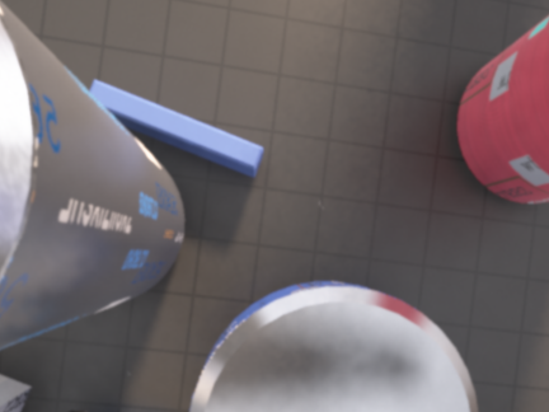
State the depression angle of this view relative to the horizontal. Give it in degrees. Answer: 84 deg.
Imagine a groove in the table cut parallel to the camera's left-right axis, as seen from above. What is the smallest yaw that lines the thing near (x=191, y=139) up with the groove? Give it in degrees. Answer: 21 deg.
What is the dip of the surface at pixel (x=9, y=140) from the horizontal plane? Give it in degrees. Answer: 45 deg.
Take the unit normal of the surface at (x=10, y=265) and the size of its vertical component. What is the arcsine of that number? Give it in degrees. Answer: 3 deg.
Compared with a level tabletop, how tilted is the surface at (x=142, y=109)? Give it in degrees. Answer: 1 deg.
